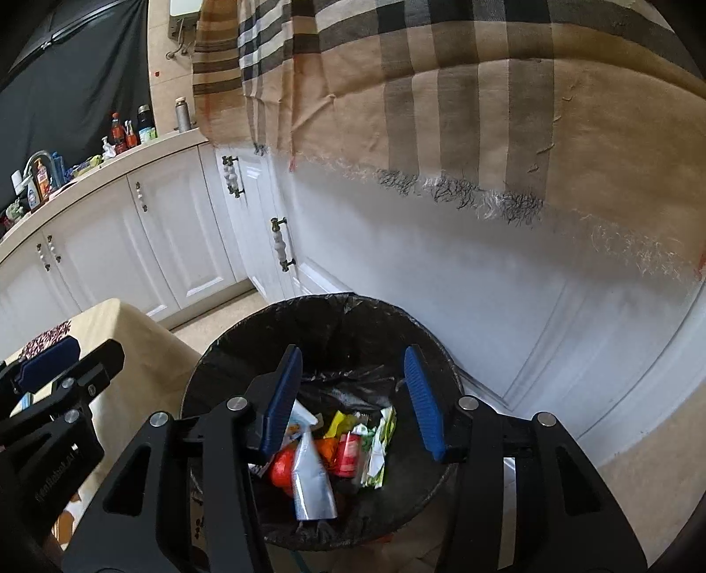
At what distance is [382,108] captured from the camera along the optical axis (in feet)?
0.48

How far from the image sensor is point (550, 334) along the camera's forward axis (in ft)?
0.56

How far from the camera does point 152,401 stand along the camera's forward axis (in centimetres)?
21.7

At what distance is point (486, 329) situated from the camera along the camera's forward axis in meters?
0.23

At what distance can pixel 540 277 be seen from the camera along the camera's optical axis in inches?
6.37

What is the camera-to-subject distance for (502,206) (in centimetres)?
12.7

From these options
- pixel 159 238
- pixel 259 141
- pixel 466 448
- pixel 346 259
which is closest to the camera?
pixel 466 448

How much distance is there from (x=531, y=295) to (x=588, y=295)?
4.8 centimetres

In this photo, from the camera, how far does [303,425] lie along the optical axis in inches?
10.94

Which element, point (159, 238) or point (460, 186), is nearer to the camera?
point (460, 186)

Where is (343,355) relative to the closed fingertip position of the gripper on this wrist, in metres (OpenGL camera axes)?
(-0.017, -0.060, -0.229)

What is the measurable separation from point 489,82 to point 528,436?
15.0 centimetres

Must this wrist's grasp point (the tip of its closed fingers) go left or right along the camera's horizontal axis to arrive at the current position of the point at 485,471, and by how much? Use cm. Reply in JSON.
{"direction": "right", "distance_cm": 3.1}

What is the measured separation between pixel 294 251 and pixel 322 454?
377 millimetres

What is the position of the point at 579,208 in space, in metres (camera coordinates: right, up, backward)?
(0.109, 0.037, -0.094)

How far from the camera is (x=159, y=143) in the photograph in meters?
0.67

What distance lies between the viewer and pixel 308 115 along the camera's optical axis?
0.641 feet

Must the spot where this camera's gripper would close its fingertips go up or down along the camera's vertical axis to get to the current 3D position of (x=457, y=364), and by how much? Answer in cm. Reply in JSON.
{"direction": "down", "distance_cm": 5.2}

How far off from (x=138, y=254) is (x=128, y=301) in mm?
221

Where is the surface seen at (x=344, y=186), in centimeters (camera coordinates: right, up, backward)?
(-1.2, 11.5, -30.8)

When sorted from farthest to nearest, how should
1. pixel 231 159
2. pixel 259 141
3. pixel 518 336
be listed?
1. pixel 231 159
2. pixel 259 141
3. pixel 518 336

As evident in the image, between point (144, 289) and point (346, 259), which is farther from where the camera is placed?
point (144, 289)

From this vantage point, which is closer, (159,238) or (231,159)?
(231,159)

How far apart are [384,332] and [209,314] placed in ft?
3.59

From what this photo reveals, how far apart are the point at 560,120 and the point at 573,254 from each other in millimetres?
92

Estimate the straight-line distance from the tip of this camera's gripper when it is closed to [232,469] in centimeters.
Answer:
8.6

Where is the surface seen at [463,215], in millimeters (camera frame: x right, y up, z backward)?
(86, 54, -197)
